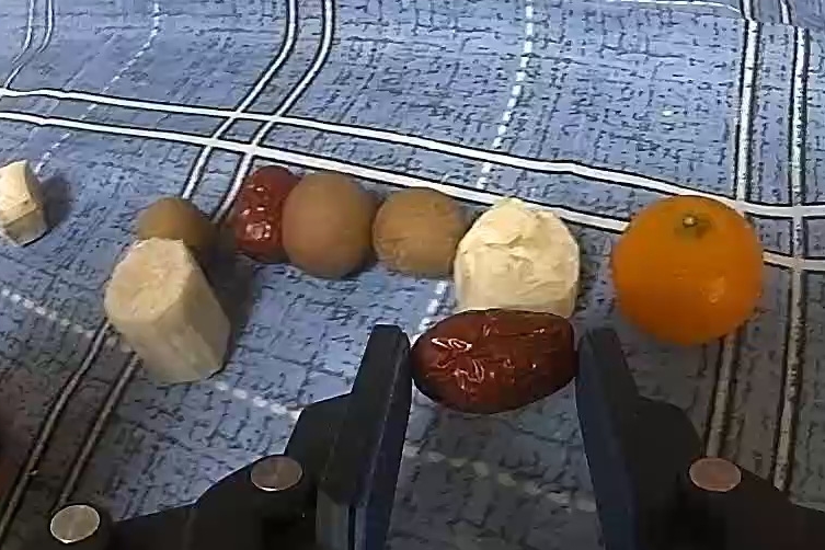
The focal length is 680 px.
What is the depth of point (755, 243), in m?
0.135
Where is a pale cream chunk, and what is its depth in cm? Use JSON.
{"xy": [518, 261], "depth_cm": 14.6}
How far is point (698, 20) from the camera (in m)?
0.197
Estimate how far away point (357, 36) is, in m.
0.227
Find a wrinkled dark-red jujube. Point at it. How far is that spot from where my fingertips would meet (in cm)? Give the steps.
Where the fingertips would meet: pixel (495, 374), depth ~ 12.9 cm
Wrinkled dark-red jujube: pixel (494, 359), depth ~ 11.7 cm
Ahead = object depth - fingertip depth = 11.7 - 12.9 = -1.2 cm
Right of the fingertips ~ 0.0 cm
Down from the fingertips ~ -0.6 cm
Straight-line distance = sqrt(ahead**2 + right**2 + down**2) = sqrt((-1.2)**2 + 0.0**2 + (-0.6)**2) = 1.3 cm
